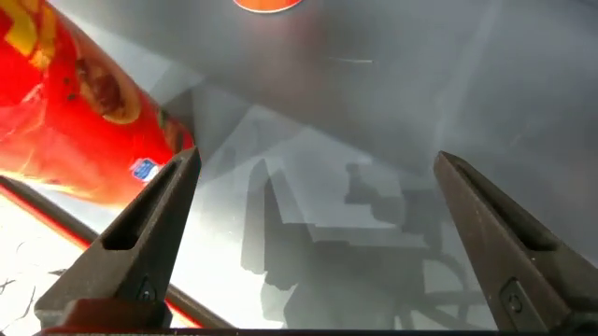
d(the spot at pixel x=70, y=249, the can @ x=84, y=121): 0.11 meters.
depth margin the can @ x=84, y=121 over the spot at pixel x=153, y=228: 0.03 meters.
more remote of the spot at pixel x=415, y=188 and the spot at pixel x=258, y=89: The spot at pixel x=258, y=89.
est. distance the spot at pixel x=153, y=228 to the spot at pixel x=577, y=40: 0.26 meters.
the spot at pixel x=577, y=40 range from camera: 0.19 meters.
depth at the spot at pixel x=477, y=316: 0.15 meters.
